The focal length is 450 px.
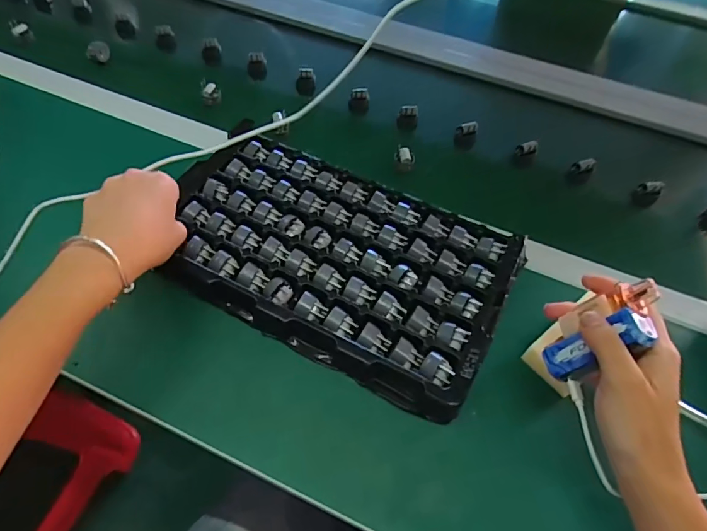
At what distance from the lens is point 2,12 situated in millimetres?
756

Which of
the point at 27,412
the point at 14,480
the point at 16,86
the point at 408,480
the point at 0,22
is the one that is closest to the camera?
the point at 27,412

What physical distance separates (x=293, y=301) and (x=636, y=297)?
279mm

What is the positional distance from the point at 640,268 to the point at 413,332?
68.3 cm

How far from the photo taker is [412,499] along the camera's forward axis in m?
0.358

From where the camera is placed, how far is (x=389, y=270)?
45.2 centimetres

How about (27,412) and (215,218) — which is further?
(215,218)

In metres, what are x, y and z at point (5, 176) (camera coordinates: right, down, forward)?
(-0.408, -0.104, 0.529)

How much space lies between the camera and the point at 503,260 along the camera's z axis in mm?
461

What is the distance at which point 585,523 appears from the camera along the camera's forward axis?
354 mm

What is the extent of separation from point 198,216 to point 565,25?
989mm

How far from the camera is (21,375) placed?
0.291m

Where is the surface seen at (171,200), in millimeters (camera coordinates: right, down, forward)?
(-161, -57, 398)

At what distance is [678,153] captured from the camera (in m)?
0.884

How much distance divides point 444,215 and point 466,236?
3.5 centimetres

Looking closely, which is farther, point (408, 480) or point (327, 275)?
point (327, 275)

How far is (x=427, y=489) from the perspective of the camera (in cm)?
36.5

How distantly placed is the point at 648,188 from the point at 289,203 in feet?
1.447

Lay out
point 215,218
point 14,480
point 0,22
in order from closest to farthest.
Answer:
point 215,218 → point 0,22 → point 14,480

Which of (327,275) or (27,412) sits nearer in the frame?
(27,412)

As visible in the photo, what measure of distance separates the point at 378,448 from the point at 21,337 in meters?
0.274

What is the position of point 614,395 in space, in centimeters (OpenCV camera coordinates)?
(17.6, 8.8, 30.5)

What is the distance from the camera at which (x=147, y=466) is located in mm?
982
